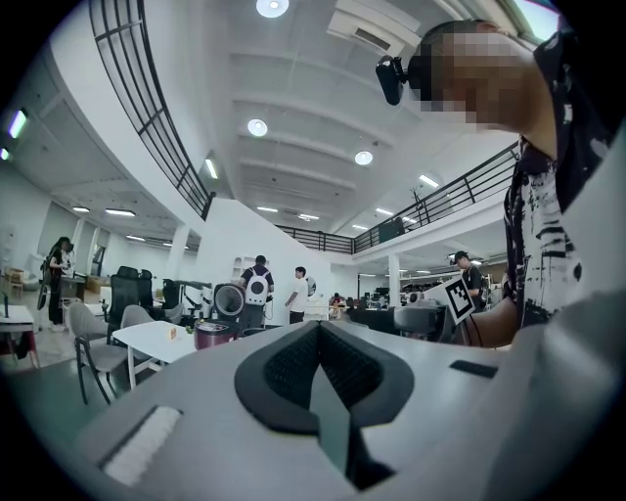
[request] I'd like the distance from the camera to the cooker seen at (210, 334). I need it in centimetres. Don't use digits.
[reply] Sixty-six centimetres
[request] What's the depth to the spot at (391, 221)? I need it in centimetres. Don't use digits.
[reply] Four hundred eighty-eight centimetres
[request] Give an estimate of the distance between the spot at (242, 158) and the spot at (352, 242). I need it in centimetres. Don't use digits.
[reply] Six hundred forty-four centimetres
[request] the spot at (262, 235) further than 170 centimetres from cam
Answer yes or no.
[reply] Yes
[request] Next: the spot at (242, 158) or the spot at (348, 279), which is closer to the camera?
[reply] The spot at (242, 158)
[request] Depth to the spot at (415, 162), please. I need it in centimetres. Don't use digits.
[reply] Three hundred eighty-six centimetres
[request] What depth would a depth sensor at the camera report for the spot at (402, 194)? I need it in centimetres. Don't use digits.
[reply] Five hundred ninety-five centimetres
